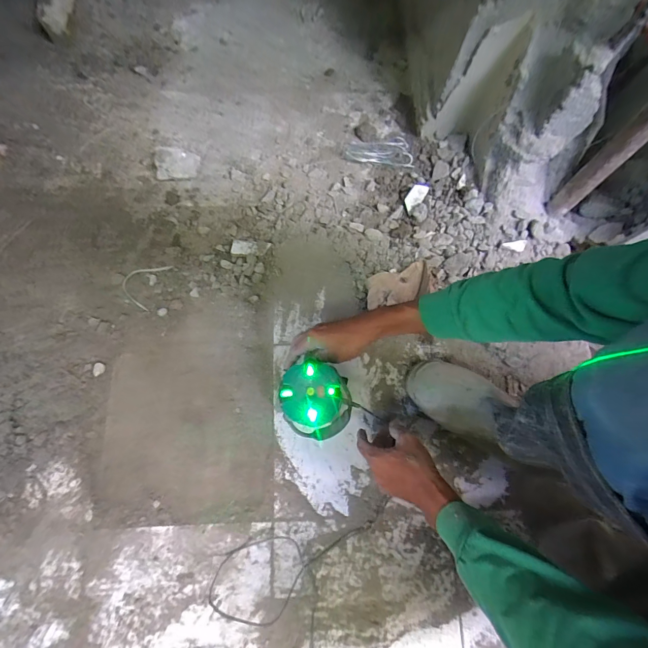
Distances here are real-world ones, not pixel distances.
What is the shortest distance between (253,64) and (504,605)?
3.782 ft

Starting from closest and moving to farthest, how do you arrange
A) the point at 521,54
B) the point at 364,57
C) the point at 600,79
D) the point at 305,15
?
the point at 600,79 → the point at 521,54 → the point at 364,57 → the point at 305,15

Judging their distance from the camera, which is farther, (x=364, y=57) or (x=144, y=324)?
(x=364, y=57)

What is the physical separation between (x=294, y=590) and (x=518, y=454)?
412 millimetres

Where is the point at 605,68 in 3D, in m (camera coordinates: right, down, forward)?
(0.436, -0.395, 0.540)

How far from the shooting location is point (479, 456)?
63.1 cm

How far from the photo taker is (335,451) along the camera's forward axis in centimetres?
62.1

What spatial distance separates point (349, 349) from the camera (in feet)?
1.696

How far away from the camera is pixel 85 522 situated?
58.7cm

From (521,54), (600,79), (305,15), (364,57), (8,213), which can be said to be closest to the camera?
(600,79)

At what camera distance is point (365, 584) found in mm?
574

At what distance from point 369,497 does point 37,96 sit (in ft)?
3.895

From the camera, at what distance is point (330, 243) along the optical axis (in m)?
0.692

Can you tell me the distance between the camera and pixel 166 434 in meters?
0.619

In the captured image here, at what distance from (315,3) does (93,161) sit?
0.798 meters

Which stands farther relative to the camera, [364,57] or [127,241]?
[364,57]

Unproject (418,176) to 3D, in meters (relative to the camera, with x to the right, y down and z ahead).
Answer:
(0.208, -0.326, 0.773)

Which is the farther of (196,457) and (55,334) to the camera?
(55,334)

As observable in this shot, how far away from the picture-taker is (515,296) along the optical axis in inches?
16.71

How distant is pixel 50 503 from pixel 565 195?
1140 mm

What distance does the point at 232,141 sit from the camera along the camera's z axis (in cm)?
81.6

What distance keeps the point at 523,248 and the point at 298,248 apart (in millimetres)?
463

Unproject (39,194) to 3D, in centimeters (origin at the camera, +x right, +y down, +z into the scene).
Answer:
(-61.4, -28.0, 75.3)
